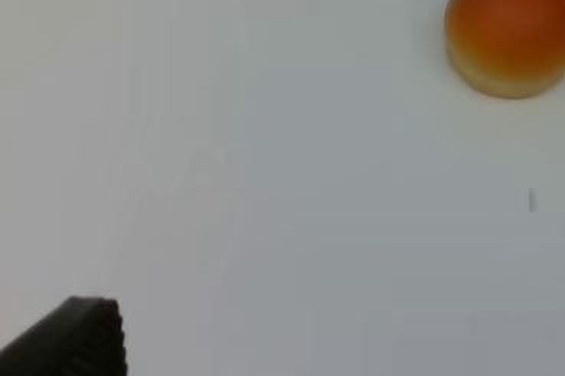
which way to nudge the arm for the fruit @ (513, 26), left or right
right
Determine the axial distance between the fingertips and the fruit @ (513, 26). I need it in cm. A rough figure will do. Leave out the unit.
30
